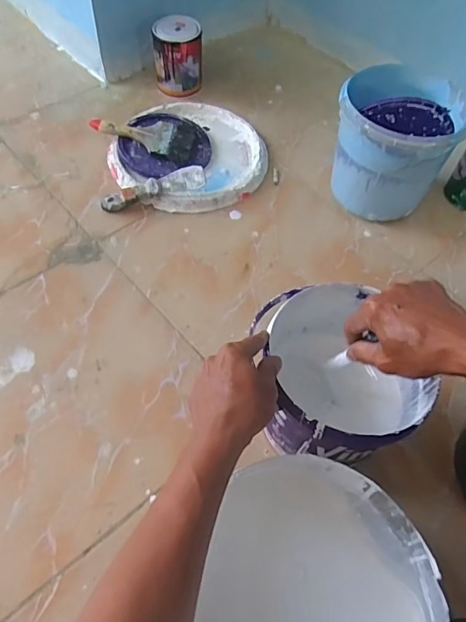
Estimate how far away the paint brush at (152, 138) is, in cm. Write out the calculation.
Edge pixels: (89, 121), (189, 160)
True span across the line of sight ≈ 21.6 cm
Span in the image = sqrt((189 - 89)^2 + (160 - 121)^2) = 107 px
Focal length ≈ 450 px
Distance from the camera = focal length * true span / span in the image = 450 * 21.6 / 107 = 90.8 cm
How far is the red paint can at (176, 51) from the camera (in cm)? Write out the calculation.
Edge pixels: (176, 14), (176, 97)
True span across the line of sight ≈ 18.2 cm
Span in the image = 97 - 14 = 83 px
Distance from the camera = focal length * true span / span in the image = 450 * 18.2 / 83 = 98.7 cm
